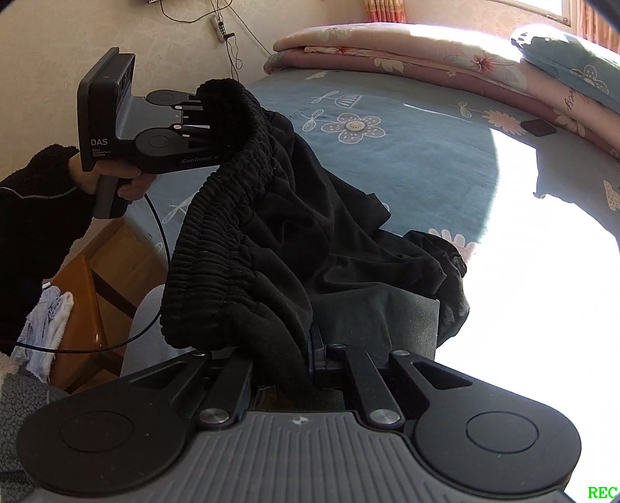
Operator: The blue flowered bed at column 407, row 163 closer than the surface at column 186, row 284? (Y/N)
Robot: N.
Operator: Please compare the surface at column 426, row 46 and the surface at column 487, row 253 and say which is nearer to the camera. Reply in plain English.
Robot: the surface at column 487, row 253
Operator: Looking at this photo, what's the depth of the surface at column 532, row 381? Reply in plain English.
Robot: 10.1 inches, roughly.
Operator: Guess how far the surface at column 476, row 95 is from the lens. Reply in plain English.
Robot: I'd say 28.8 inches.
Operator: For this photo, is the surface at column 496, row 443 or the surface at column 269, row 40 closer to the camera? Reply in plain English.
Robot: It looks like the surface at column 496, row 443 is nearer.
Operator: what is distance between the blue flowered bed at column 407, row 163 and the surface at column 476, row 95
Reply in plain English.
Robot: It's about 22.4 inches.
